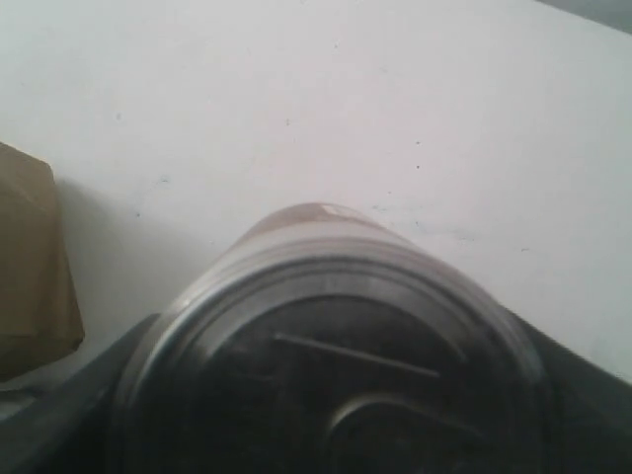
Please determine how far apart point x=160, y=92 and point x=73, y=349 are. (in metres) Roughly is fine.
0.22 metres or so.
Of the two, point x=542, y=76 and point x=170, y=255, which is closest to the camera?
It looks like point x=170, y=255 is nearer.
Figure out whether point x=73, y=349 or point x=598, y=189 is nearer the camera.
Point x=73, y=349 is closer to the camera.
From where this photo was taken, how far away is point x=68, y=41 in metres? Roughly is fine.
0.44 metres or so.
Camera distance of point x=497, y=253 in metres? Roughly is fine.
It's 0.40 metres away.
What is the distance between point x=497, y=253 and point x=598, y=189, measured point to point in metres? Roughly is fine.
Approximately 0.11 metres.
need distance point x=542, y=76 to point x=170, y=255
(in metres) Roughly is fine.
Just about 0.37 metres.
